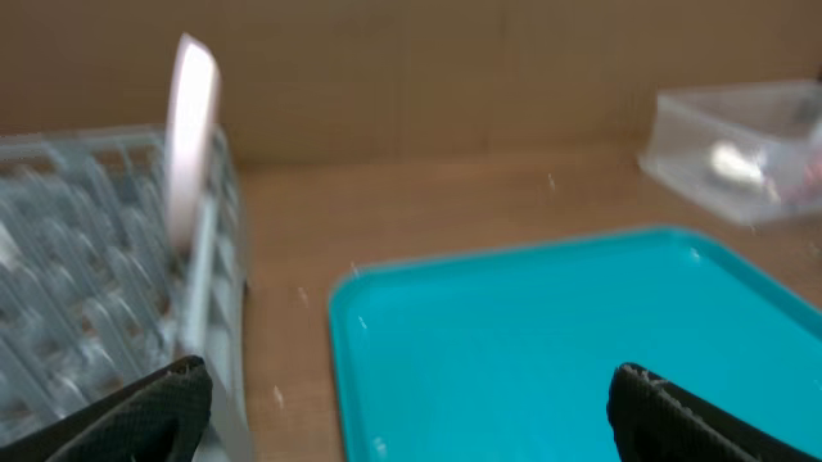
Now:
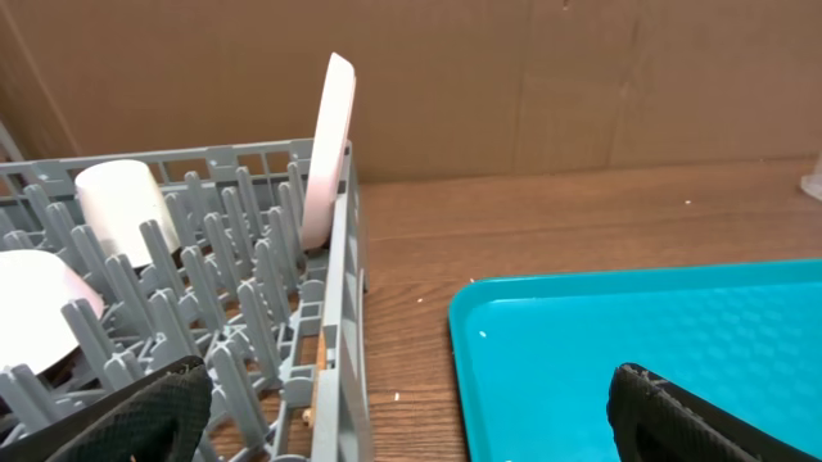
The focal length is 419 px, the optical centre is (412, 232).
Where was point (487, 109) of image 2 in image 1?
[368, 95]
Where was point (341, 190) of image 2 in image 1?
[207, 186]
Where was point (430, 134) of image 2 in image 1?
[313, 119]
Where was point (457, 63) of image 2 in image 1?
[335, 48]
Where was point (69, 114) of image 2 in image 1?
out of view
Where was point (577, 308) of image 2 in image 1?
[451, 289]
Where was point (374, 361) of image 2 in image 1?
[256, 361]
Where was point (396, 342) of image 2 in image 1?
[278, 339]
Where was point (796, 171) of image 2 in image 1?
[635, 149]
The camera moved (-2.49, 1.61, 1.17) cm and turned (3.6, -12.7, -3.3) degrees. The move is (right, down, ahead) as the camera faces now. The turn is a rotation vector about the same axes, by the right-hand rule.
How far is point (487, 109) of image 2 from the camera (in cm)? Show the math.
In image 1: (368, 95)
Lens distortion: small
Without the rotation = (368, 95) rotated by (-3.6, 12.7, 3.3) degrees = (468, 124)
Shift in x = 468 - 487 = -19 px
Pixels from centre = 468 - 412 = 56 px
Depth = (focal length * move right - pixels from centre * move ahead) / shift = (419 * (-2.49) - 56 * 1.17) / (-19) = (-1043.31 - 65.52) / (-19) = -1108.83 / (-19) = 58.4 cm
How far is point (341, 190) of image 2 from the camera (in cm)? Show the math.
In image 1: (207, 186)
Lens distortion: small
Without the rotation = (207, 186) rotated by (-3.6, 12.7, 3.3) degrees = (315, 207)
Shift in x = 315 - 341 = -26 px
Pixels from centre = 315 - 412 = -97 px
Depth = (focal length * move right - pixels from centre * move ahead) / shift = (419 * (-2.49) - (-97) * 1.17) / (-26) = (-1043.31 - (-113.49)) / (-26) = -929.82 / (-26) = 35.8 cm
